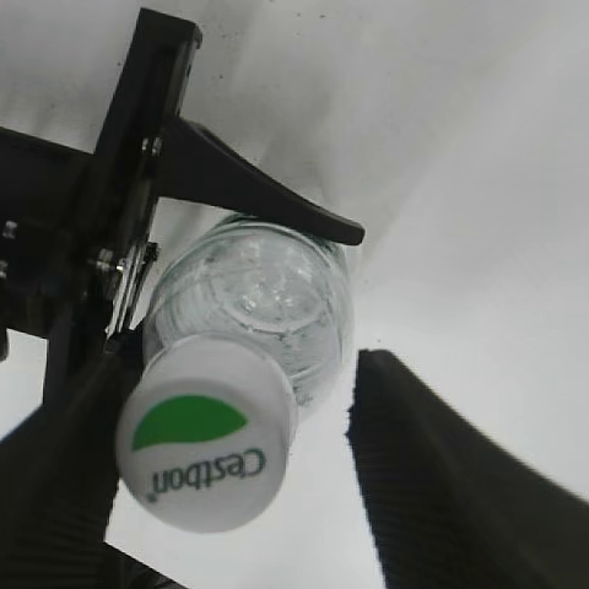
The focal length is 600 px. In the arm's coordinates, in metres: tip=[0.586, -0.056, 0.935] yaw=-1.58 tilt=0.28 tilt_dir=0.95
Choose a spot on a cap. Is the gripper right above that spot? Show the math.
Cap: at (207, 432)
Where the gripper would land: (240, 398)
Offset right in the picture: about -0.002 m
Offset up in the picture: about 0.001 m
Picture right, in the arm's axes = (cos(yaw), sin(yaw)) = (cos(-1.58), sin(-1.58)) = (-0.009, -1.000)
Picture up, in the arm's axes = (-sin(yaw), cos(yaw)) = (1.000, -0.009)
Move = offset right * picture right + offset up * picture up = -0.002 * (-0.009, -1.000) + 0.001 * (1.000, -0.009) = (0.001, 0.002) m
Goal = tip + move = (0.586, -0.056) + (0.001, 0.002) = (0.587, -0.054) m
Length of the move = sqrt(0.001^2 + 0.002^2) = 0.002 m
Lined up (within 0.02 m)? 0.002 < 0.02, so yes
